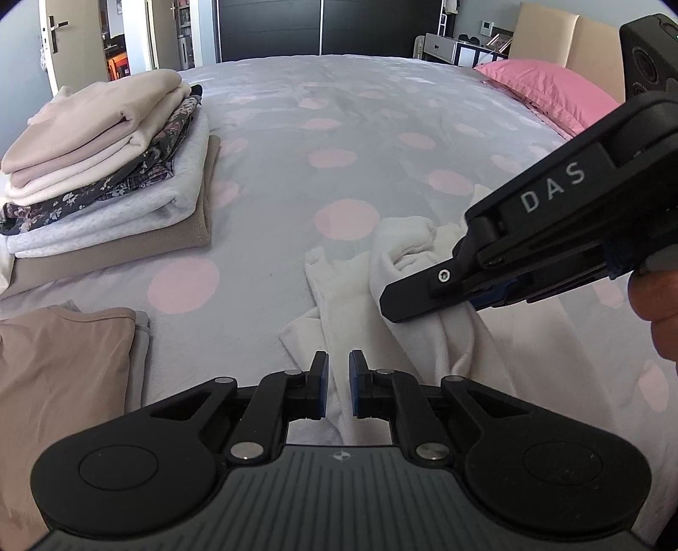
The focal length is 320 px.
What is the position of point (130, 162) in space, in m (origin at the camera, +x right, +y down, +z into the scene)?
(-0.193, -0.110, 0.227)

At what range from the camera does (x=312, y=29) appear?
5.663 ft

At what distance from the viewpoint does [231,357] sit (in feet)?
0.751

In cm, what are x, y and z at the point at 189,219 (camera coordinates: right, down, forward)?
(-15.1, -6.3, 28.4)

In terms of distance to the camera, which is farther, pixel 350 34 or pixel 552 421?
pixel 350 34

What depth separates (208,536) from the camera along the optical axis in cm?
3.5

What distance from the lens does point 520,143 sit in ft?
1.957

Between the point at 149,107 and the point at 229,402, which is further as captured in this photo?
the point at 149,107

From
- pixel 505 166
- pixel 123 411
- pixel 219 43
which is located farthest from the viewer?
pixel 219 43

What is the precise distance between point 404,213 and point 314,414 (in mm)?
302

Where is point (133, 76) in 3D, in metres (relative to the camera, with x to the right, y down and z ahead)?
(-0.265, -0.263, 0.271)

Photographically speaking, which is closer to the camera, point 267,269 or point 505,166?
point 267,269

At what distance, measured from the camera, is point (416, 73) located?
0.993m

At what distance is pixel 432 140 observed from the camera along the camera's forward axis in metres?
0.528

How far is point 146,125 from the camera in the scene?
0.226m

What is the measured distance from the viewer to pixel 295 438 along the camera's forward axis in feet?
0.627

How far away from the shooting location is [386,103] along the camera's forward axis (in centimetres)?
66.2

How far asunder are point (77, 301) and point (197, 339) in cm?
16.3

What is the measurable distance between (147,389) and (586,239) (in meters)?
0.279

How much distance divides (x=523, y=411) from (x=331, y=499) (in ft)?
0.191

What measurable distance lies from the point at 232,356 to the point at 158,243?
0.148m

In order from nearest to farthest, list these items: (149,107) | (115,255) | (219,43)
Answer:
(149,107), (115,255), (219,43)

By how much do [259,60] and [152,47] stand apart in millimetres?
2615
